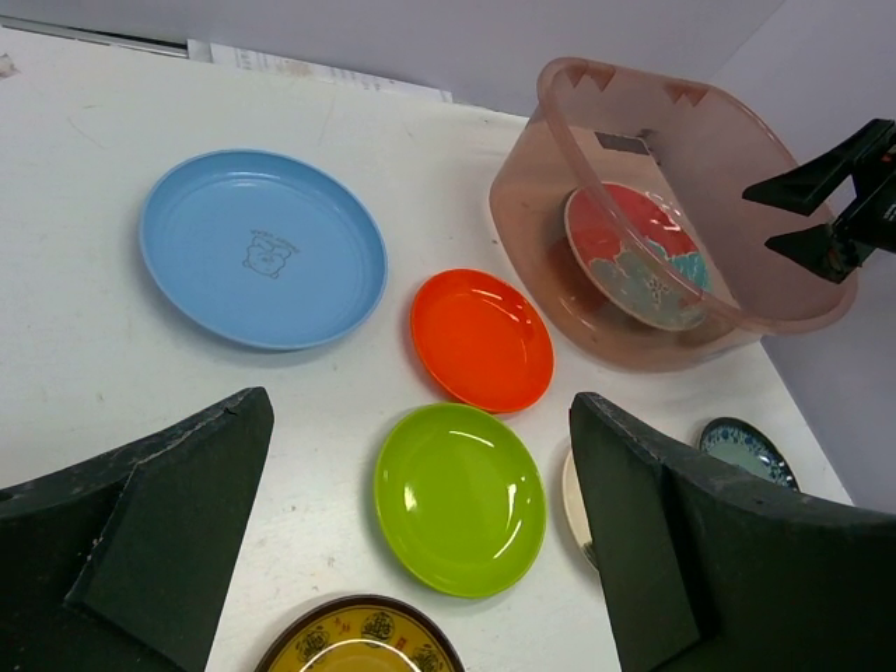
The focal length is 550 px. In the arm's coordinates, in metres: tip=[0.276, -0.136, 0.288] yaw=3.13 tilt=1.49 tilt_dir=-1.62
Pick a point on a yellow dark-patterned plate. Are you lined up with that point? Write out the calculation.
Yellow dark-patterned plate: pixel (359, 633)
Going straight down, the gripper lands at: (245, 578)
Offset right in the image ≈ 0.078 m
Offset up in the image ≈ -0.027 m
Image right, in the arm's axes = (cos(yaw), sin(yaw)) = (cos(3.13), sin(3.13)) = (-1.000, 0.012)
Image up, in the arm's axes = (-sin(yaw), cos(yaw)) = (-0.012, -1.000)
Move = offset right * image right + offset up * image up = 0.078 * (-1.000, 0.012) + (-0.027) * (-0.012, -1.000) = (-0.078, 0.028) m
Target = tip + move = (0.276, -0.136) + (-0.078, 0.028) = (0.198, -0.108) m
Length of the move = sqrt((-0.078)^2 + 0.028^2) = 0.083 m
Lined up (within 0.02 m)? 0.083 >= 0.02, so no
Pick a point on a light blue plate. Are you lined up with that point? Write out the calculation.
Light blue plate: pixel (259, 245)
Going straight down, the gripper lands at: (245, 578)
Offset right in the image ≈ -0.043 m (as if seen from straight overhead; perspective puts the point's pixel right of the landing spot)
Offset up in the image ≈ 0.261 m
Image right, in the arm's axes = (cos(yaw), sin(yaw)) = (cos(3.13), sin(3.13)) = (-1.000, 0.012)
Image up, in the arm's axes = (-sin(yaw), cos(yaw)) = (-0.012, -1.000)
Move = offset right * image right + offset up * image up = -0.043 * (-1.000, 0.012) + 0.261 * (-0.012, -1.000) = (0.040, -0.262) m
Target = tip + move = (0.276, -0.136) + (0.040, -0.262) = (0.316, -0.398) m
Length of the move = sqrt(0.040^2 + (-0.262)^2) = 0.265 m
Lined up (within 0.02 m)? 0.265 >= 0.02, so no
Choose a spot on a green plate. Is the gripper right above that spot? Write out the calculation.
Green plate: pixel (458, 490)
Going straight down, the gripper lands at: (245, 578)
Offset right in the image ≈ 0.150 m
Offset up in the image ≈ 0.079 m
Image right, in the arm's axes = (cos(yaw), sin(yaw)) = (cos(3.13), sin(3.13)) = (-1.000, 0.012)
Image up, in the arm's axes = (-sin(yaw), cos(yaw)) = (-0.012, -1.000)
Move = offset right * image right + offset up * image up = 0.150 * (-1.000, 0.012) + 0.079 * (-0.012, -1.000) = (-0.151, -0.077) m
Target = tip + move = (0.276, -0.136) + (-0.151, -0.077) = (0.125, -0.213) m
Length of the move = sqrt((-0.151)^2 + (-0.077)^2) = 0.169 m
Lined up (within 0.02 m)? 0.169 >= 0.02, so no
